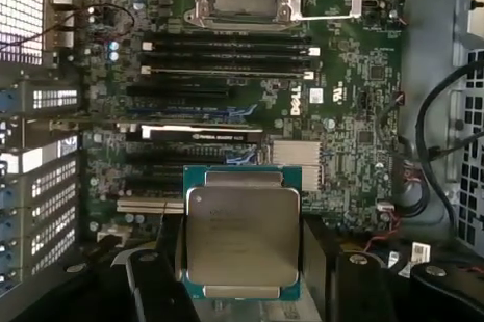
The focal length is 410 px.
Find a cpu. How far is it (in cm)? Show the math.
Position in the image: (242, 237)
Endpoints: (240, 167), (240, 298)
Size in pixels = 298 - 167 = 131 px
Actual size ≈ 5.0 cm
Distance from the camera = focal length * actual size / size in pixels = 410 * 5.0 / 131 = 15.6 cm
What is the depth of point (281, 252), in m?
0.156
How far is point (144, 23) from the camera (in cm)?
36.7
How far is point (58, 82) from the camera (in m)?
0.329
